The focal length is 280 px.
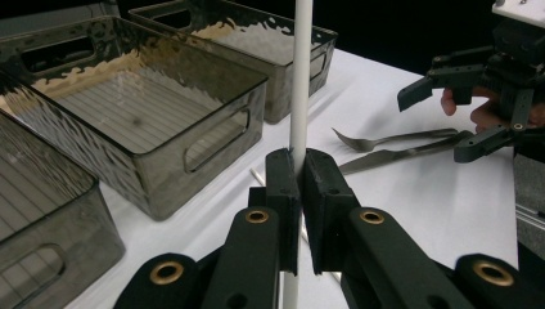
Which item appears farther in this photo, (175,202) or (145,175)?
(175,202)

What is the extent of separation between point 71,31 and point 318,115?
0.322 metres

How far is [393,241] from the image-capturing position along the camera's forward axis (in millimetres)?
62

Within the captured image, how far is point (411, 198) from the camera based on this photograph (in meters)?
0.278

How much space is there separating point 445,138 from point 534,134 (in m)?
0.131

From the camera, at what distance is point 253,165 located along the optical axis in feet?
0.965

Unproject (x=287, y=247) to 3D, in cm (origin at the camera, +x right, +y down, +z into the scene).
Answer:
(0.4, 2.7, 8.0)

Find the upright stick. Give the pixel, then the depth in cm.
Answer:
[298, 77], 9.7 cm

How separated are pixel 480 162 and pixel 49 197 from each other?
44.6 centimetres

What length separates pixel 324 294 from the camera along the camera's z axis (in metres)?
0.204

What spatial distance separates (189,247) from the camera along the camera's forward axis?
0.723 feet

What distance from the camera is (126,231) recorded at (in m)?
0.226

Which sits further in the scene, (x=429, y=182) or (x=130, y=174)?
(x=429, y=182)

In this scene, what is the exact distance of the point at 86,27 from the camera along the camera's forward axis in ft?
1.142

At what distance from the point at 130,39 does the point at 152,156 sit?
0.895 ft

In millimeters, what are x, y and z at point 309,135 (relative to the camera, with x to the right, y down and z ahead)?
(44, -23, 339)

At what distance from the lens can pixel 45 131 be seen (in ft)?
0.911

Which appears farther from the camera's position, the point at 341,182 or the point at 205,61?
the point at 205,61
